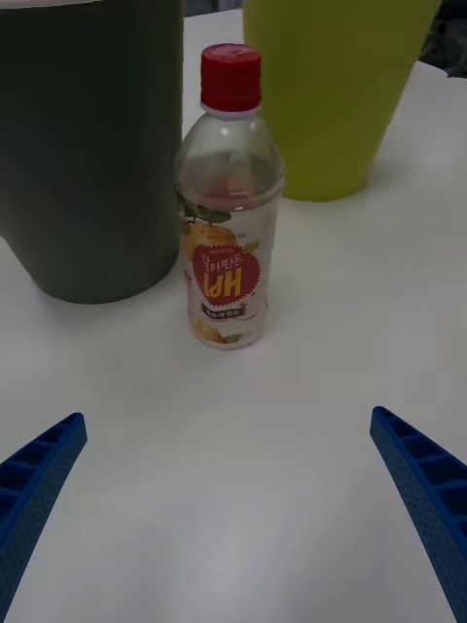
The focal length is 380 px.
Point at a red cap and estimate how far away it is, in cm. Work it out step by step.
Position in the image: (231, 79)
Opposite edges: (230, 44), (230, 112)
Size in the image = 112 - 44 = 68 px
Real size ≈ 3.4 cm
Distance = focal length × real size / size in the image = 380 × 3.4 / 68 = 19.0 cm
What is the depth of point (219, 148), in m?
0.203
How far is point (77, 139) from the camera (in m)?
0.224
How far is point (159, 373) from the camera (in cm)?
30.5
